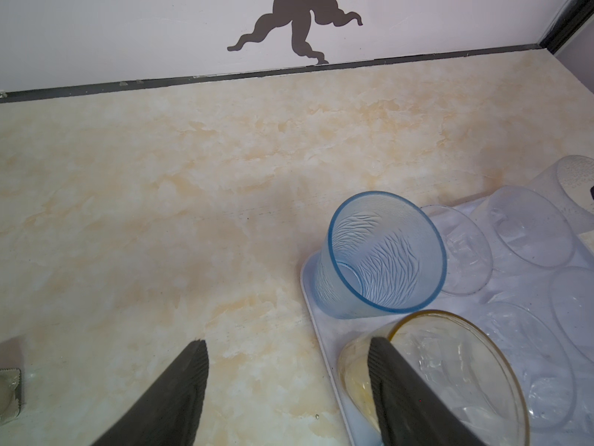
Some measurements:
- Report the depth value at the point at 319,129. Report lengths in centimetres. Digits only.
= 40.3
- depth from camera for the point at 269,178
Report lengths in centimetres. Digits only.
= 35.7
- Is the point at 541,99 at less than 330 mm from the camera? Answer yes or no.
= No.
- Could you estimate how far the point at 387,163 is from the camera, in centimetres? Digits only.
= 38.9
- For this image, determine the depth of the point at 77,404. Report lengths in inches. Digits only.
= 9.3
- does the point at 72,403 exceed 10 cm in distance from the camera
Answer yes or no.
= Yes.
